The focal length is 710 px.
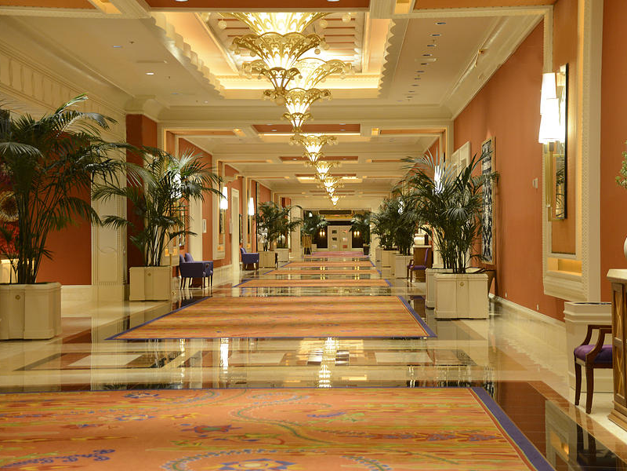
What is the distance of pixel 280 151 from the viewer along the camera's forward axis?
22.0 m

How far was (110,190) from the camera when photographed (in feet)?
39.7

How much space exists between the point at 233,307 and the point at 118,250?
3114 millimetres

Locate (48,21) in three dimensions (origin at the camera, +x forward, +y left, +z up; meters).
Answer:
(8.79, 3.26, 2.63)

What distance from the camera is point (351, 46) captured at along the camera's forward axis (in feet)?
39.7

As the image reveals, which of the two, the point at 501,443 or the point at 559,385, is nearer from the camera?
the point at 501,443

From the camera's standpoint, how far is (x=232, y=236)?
25348mm

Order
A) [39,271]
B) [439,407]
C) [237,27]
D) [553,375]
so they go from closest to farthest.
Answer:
1. [439,407]
2. [553,375]
3. [237,27]
4. [39,271]

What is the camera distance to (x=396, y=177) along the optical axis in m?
29.4

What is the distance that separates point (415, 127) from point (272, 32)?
264 inches

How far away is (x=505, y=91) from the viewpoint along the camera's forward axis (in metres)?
10.3

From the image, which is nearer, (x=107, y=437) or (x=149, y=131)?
(x=107, y=437)

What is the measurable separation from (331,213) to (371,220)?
38763 mm

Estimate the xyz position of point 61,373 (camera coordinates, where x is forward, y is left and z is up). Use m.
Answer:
(6.26, 2.21, -1.21)

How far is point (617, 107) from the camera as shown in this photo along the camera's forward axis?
597cm

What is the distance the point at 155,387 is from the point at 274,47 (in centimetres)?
569

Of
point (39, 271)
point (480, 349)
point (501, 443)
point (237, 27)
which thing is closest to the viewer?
point (501, 443)

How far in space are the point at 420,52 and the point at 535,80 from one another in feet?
7.73

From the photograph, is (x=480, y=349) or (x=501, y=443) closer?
(x=501, y=443)

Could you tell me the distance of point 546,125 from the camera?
21.9ft

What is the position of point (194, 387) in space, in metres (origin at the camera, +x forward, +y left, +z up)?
(5.56, 0.93, -1.19)

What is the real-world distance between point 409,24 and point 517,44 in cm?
152

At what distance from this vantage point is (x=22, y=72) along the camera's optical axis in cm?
940
